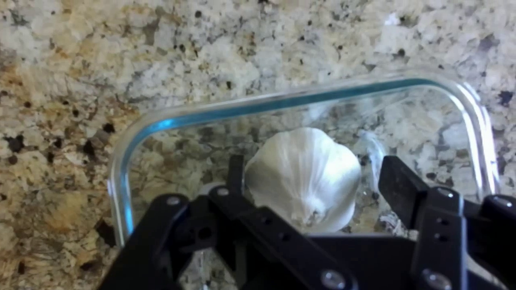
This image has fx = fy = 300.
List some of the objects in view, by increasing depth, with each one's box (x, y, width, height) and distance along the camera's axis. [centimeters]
- white garlic bulb: [245, 128, 116, 105], 14.4 cm
- clear glass container: [108, 70, 391, 176], 18.9 cm

